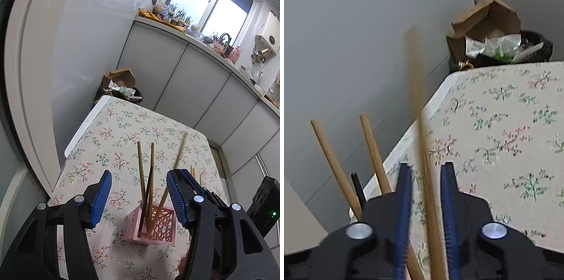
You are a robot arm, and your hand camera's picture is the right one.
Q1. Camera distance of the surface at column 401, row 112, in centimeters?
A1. Measured from the camera, the surface at column 401, row 112 is 66.2cm away.

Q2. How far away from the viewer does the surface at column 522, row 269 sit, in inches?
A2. From where the picture was taken, the surface at column 522, row 269 is about 2.6in away.

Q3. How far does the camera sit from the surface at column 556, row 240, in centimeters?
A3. The surface at column 556, row 240 has a depth from the camera of 26.3cm.

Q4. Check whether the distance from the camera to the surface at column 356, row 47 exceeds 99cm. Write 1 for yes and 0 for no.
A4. 0

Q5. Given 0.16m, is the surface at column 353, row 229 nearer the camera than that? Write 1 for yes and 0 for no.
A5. 1

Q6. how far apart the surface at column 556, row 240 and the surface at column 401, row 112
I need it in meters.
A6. Going straight from the surface at column 556, row 240 to the surface at column 401, row 112 covers 0.464m.

